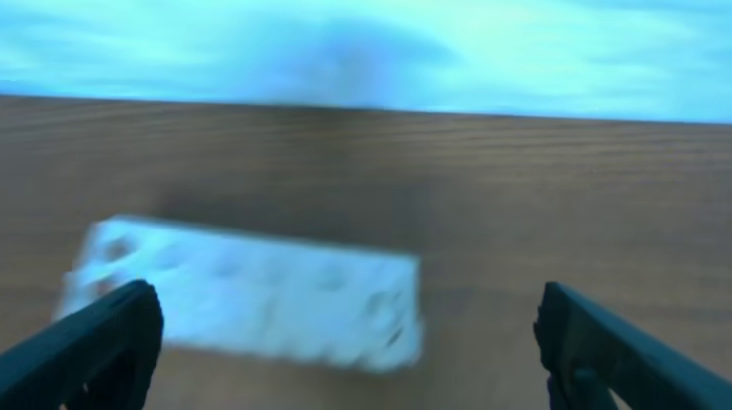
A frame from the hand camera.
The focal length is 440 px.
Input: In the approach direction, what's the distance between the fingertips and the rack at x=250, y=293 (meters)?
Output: 0.10
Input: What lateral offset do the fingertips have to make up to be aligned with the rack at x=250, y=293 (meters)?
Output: 0.06 to the left
